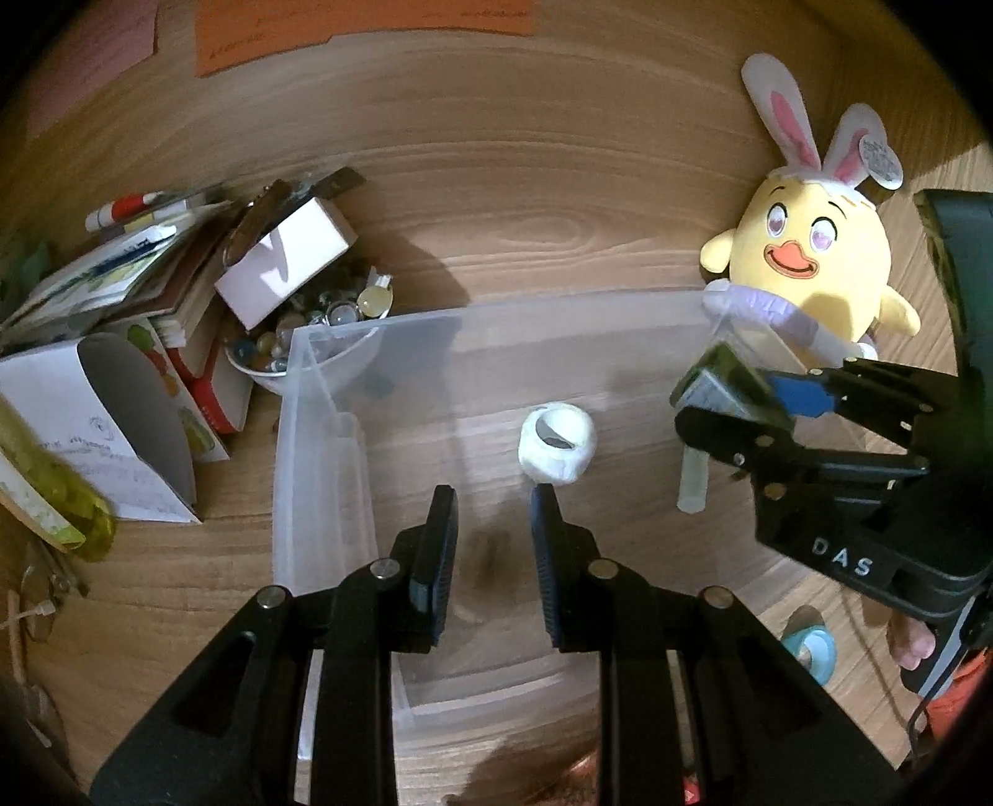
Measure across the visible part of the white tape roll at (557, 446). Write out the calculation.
True size ≈ 3.7 cm
Edges: (520, 439), (595, 448)
Size in the image = sqrt((595 - 520)^2 + (448 - 439)^2) = 76 px
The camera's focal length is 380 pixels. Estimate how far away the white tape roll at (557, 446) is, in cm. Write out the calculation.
Distance from the camera = focal length * true size / size in the image = 380 * 3.7 / 76 = 18.5 cm
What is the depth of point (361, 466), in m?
0.190
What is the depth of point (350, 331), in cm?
15.7
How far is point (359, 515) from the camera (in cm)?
16.9
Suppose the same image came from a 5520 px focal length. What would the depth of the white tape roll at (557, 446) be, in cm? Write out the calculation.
Distance from the camera = focal length * true size / size in the image = 5520 * 3.7 / 76 = 268.7 cm
